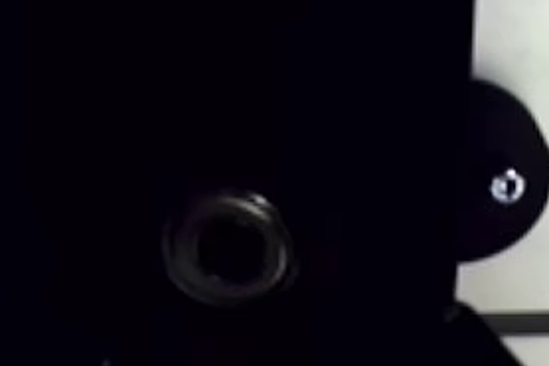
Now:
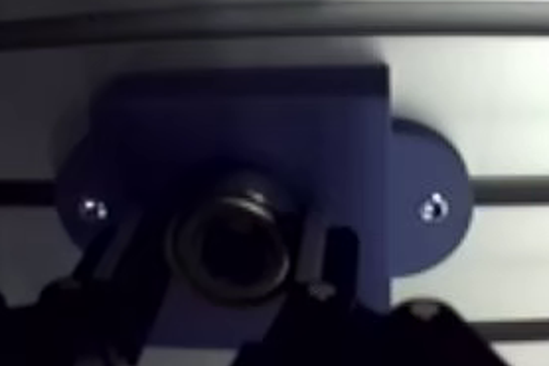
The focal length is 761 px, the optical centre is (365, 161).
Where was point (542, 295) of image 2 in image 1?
out of view
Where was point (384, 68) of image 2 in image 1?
out of view
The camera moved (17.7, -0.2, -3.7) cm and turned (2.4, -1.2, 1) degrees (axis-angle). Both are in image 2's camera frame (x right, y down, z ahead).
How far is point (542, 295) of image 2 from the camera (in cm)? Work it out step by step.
Same point in image 1: out of view, so can't triangulate
Depth ~ 22.7 cm
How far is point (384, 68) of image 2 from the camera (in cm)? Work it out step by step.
Same point in image 1: out of view, so can't triangulate
Depth ~ 19.5 cm
